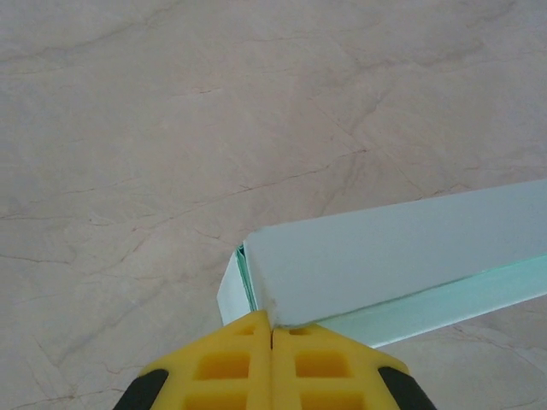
**For the TCP to reach the box at 402,256, what translation is needed in the TCP frame? Answer in a sentence.**
Using the gripper's own axes, the move from the fingertips to the box at 402,256 is 1.6in right, 0.6in up and 0.6in forward.

